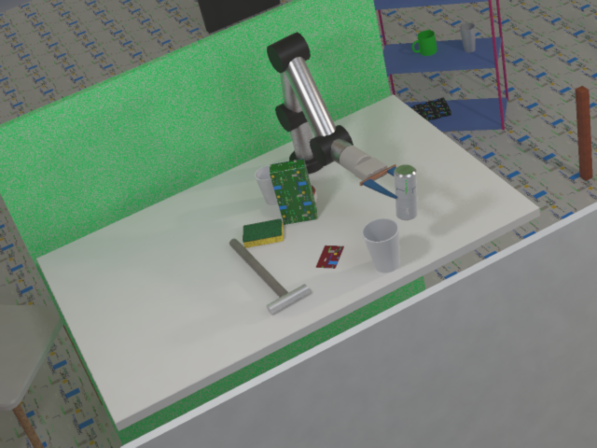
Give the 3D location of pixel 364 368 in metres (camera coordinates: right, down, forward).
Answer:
(0.142, 0.312, 2.253)

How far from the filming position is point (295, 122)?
2.86 m

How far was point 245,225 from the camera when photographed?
9.173ft

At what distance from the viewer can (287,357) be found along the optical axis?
11.873 ft

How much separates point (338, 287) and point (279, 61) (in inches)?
24.07

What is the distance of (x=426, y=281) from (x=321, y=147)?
1.34 meters

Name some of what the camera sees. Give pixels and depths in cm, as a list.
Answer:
- cup (382, 244): 249.6 cm
- card (329, 257): 266.1 cm

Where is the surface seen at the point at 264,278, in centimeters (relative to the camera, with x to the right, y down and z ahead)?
(-8.6, 13.7, 261.9)

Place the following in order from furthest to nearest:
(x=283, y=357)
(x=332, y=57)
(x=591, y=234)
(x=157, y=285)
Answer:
(x=283, y=357) → (x=332, y=57) → (x=157, y=285) → (x=591, y=234)

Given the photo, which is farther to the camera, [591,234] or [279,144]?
[279,144]

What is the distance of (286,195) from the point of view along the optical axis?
108.01 inches

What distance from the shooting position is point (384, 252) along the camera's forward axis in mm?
2517

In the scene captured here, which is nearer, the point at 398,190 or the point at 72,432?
the point at 398,190

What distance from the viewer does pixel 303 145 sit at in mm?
2924

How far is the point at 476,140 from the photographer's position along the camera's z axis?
450.4 centimetres

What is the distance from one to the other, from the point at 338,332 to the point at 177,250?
1019 millimetres

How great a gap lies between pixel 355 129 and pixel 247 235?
0.55 m

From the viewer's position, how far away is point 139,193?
3.02 meters
